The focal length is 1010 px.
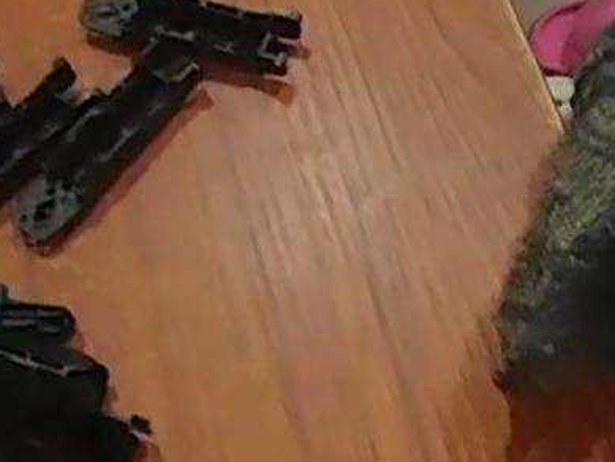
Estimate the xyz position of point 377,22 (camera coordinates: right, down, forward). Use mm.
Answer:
(21, -63, 305)

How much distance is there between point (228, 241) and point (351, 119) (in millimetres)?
51

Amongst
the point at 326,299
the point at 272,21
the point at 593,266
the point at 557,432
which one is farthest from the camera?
the point at 272,21

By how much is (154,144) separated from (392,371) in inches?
3.71

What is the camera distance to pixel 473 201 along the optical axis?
27.2cm

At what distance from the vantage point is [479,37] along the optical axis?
0.966 ft

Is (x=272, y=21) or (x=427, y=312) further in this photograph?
(x=272, y=21)

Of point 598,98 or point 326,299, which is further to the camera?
point 326,299

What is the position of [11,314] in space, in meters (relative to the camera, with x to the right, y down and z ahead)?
(-0.074, 0.021, 0.258)

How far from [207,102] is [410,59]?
0.06 meters

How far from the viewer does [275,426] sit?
0.25 metres

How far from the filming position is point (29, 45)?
1.023 feet

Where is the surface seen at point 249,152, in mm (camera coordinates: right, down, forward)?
(-16, -22, 285)

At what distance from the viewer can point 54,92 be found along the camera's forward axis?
0.964 feet

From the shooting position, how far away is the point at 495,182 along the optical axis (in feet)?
0.90

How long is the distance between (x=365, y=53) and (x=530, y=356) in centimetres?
12.1

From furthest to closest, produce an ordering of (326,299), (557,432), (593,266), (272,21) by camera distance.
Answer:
(272,21) > (326,299) > (557,432) > (593,266)

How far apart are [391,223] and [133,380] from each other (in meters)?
0.08

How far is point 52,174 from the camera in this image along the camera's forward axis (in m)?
0.28

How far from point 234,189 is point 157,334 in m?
0.05

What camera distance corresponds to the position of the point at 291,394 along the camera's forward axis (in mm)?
256

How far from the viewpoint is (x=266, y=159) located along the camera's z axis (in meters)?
0.28

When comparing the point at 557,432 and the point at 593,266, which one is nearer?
the point at 593,266
